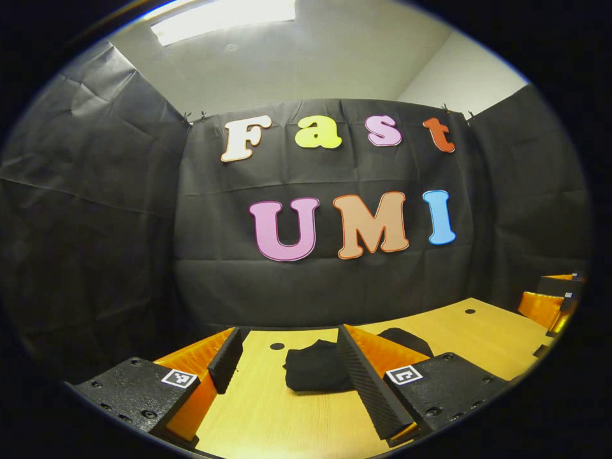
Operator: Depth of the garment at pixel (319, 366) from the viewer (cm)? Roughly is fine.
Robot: 45 centimeters
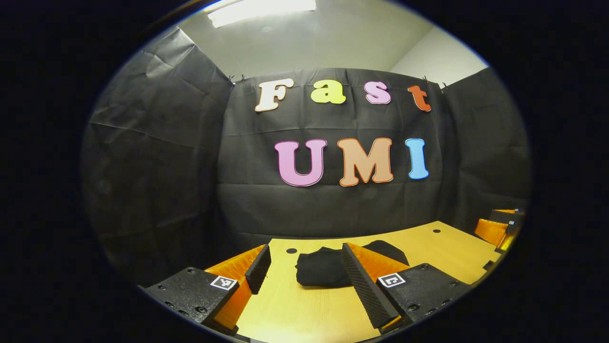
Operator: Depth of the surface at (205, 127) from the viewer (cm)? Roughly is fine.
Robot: 73 centimeters
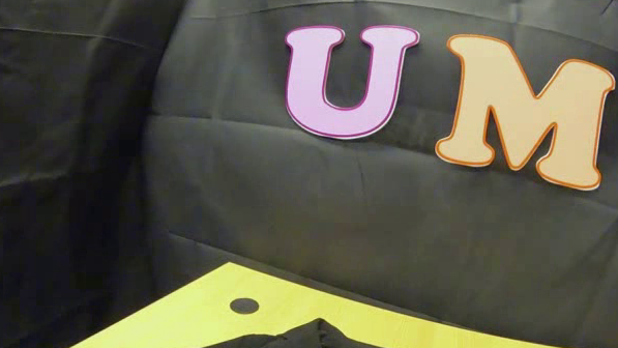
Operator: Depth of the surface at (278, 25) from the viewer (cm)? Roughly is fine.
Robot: 80 centimeters
